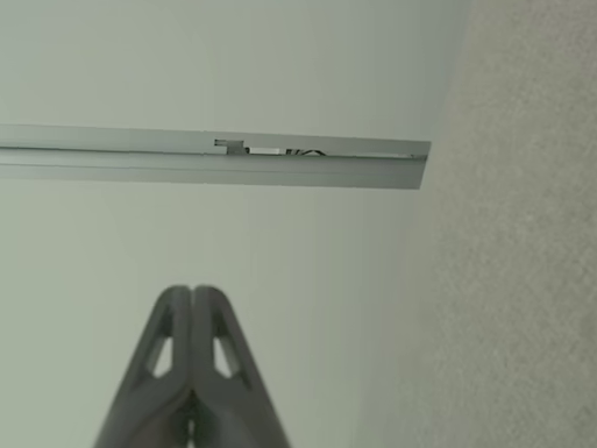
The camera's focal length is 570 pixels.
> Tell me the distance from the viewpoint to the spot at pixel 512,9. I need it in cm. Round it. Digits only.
31
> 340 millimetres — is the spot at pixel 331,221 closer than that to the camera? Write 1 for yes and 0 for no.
0
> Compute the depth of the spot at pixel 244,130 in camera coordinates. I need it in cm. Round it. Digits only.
69
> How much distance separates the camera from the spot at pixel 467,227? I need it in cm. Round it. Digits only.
33
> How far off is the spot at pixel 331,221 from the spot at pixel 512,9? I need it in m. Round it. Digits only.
0.47
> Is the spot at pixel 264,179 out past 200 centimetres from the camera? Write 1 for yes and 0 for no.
0
